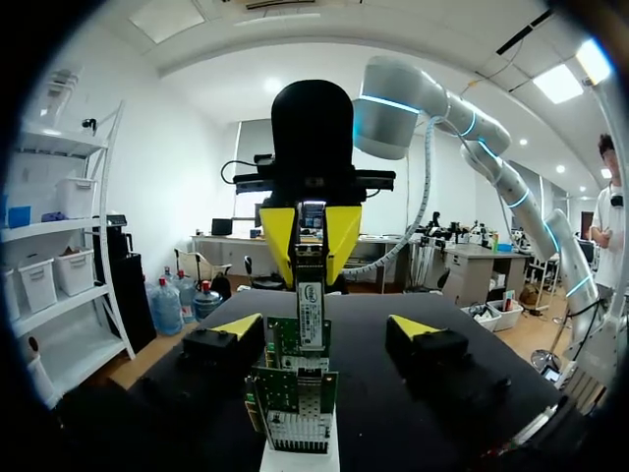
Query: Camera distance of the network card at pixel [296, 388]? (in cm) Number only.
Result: 11
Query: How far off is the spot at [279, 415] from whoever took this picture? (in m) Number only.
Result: 0.11
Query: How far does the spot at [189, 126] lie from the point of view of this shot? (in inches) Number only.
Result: 75
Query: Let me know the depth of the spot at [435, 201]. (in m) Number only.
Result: 2.72
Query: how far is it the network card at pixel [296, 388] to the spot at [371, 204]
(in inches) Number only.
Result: 115
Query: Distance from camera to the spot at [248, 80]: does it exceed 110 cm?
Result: Yes.
